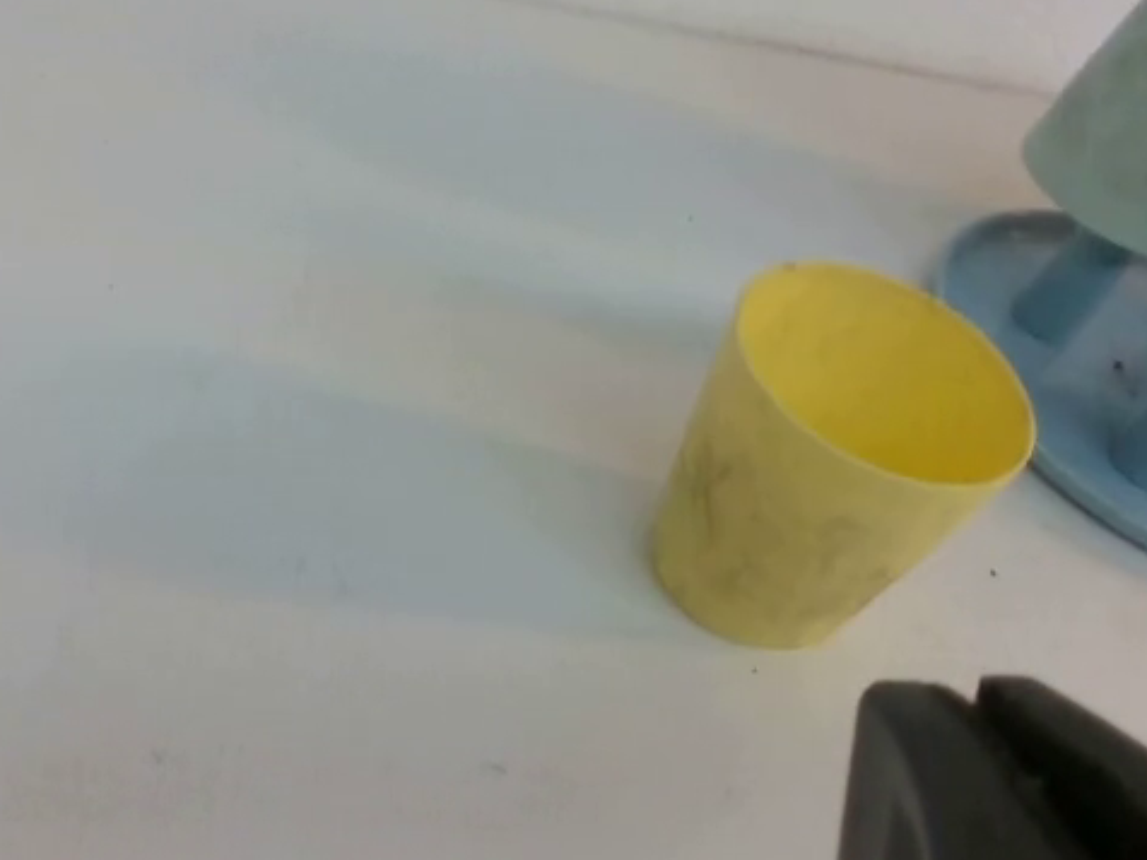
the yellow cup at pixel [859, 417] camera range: 40 cm
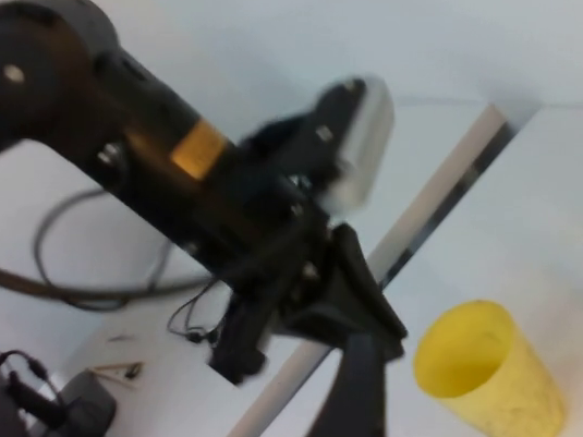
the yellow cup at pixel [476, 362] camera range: 47 cm
